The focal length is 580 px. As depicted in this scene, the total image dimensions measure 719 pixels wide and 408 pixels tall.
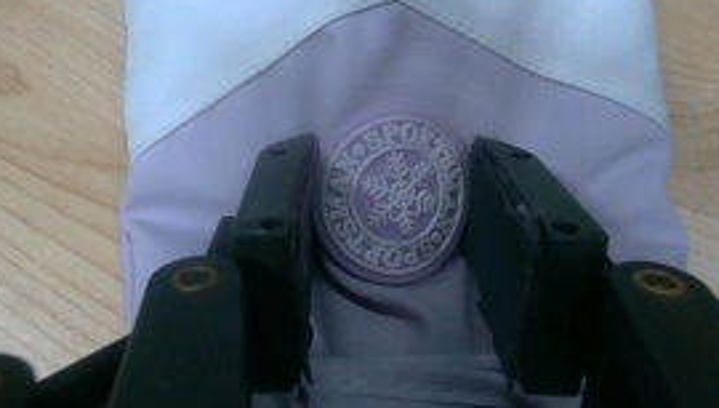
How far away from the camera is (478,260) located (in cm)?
9.4

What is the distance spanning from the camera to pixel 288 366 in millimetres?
78

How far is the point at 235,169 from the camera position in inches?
3.80

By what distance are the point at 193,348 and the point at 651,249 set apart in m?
0.080

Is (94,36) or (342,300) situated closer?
(342,300)

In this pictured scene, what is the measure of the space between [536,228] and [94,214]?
0.303 feet

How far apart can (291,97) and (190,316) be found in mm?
45

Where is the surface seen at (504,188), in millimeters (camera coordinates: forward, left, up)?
(85, -21, 2)

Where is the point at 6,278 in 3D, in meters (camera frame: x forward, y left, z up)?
(0.118, 0.073, -0.016)

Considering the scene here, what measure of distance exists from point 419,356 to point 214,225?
40 mm

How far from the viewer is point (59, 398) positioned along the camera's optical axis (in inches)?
2.39

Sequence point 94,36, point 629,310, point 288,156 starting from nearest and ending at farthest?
point 629,310
point 288,156
point 94,36

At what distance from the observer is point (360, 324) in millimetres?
99

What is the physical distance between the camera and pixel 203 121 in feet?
0.311

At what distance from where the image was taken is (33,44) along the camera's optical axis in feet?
0.436

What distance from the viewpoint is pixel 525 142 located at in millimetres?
103

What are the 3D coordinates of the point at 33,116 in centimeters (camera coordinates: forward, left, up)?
(12.8, 7.5, 2.0)

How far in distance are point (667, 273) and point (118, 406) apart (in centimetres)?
6.2

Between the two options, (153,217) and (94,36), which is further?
(94,36)

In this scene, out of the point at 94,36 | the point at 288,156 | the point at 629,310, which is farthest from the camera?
the point at 94,36

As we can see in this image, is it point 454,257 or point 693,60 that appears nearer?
point 454,257

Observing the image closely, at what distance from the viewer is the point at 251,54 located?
0.094 m

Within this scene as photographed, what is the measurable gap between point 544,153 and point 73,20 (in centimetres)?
11.3
